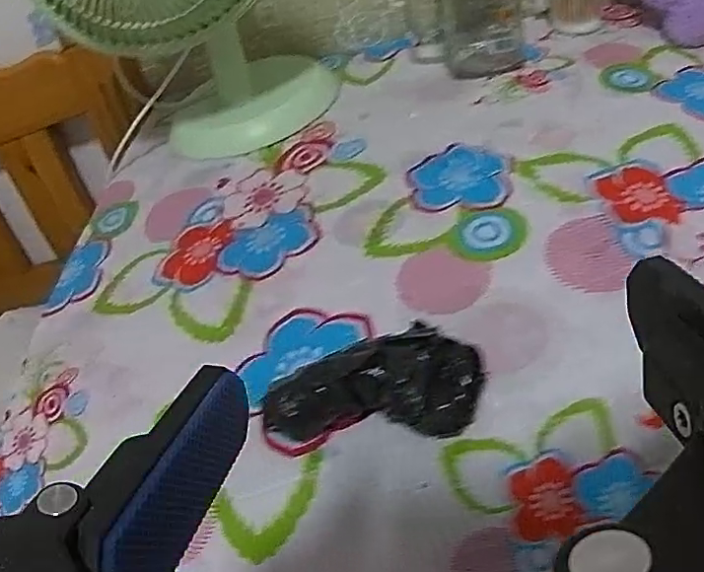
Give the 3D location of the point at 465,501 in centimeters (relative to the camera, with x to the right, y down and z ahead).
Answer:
(4.3, 9.0, 23.9)

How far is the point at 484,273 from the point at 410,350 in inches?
3.54

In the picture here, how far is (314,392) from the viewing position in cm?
26.3

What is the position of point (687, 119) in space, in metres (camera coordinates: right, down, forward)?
(0.243, -0.119, 0.382)

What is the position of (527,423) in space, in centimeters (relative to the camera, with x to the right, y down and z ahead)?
(7.4, 6.2, 25.6)

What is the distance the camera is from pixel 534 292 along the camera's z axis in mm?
309

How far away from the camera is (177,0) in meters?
0.389

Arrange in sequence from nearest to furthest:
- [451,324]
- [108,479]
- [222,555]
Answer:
[108,479] < [222,555] < [451,324]

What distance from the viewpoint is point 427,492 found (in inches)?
9.71

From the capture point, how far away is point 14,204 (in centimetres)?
74.6

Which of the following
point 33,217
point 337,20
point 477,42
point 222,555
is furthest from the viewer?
point 33,217

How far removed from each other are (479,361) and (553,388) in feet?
0.121

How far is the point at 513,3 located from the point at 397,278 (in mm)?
284

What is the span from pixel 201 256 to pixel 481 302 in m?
0.200

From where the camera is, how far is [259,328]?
347 mm

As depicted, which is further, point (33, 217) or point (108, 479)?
point (33, 217)

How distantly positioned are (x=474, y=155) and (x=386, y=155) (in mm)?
70

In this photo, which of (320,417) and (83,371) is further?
(83,371)

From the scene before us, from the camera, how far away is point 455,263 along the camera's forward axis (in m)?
0.342

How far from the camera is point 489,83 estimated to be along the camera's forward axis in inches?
19.49

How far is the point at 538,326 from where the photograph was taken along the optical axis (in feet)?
0.958

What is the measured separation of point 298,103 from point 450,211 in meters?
0.209
